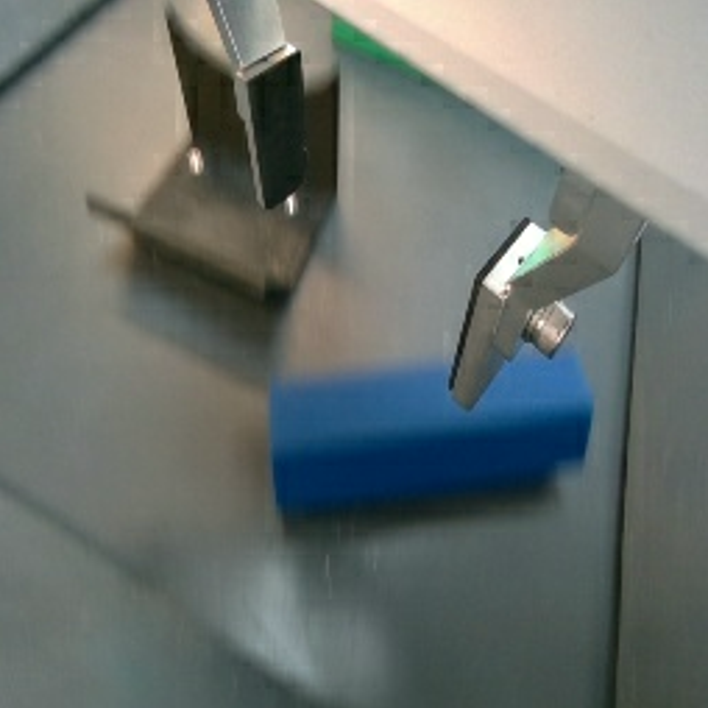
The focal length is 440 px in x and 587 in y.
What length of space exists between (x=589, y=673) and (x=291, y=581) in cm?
13.9

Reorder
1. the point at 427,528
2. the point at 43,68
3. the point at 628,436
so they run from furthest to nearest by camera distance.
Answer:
the point at 43,68
the point at 628,436
the point at 427,528

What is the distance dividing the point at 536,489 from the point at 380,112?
0.834 feet

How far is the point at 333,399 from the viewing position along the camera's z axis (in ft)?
0.647

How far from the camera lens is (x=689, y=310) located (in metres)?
0.251

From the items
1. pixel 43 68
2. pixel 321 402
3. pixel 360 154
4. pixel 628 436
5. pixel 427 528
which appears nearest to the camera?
pixel 321 402

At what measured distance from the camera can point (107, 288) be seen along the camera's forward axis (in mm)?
272

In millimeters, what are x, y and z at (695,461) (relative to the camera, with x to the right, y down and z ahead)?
(163, 38, 209)

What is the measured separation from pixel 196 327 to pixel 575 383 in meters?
0.211

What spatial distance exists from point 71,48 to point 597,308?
46.0cm

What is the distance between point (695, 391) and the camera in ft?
0.740

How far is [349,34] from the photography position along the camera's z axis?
39.3cm

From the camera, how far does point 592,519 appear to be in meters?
0.226

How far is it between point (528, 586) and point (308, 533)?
0.357 feet

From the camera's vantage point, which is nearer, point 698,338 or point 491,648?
point 491,648

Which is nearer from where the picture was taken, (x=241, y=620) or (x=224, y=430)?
(x=241, y=620)

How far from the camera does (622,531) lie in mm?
218

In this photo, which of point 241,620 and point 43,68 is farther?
point 43,68

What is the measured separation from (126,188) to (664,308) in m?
0.362

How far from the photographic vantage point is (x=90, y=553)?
0.197m

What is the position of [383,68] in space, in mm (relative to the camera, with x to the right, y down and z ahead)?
(26, -193, 390)

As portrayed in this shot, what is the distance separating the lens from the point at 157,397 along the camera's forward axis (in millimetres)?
243

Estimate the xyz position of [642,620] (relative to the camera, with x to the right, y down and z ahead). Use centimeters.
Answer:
(12.7, 8.8, 19.2)
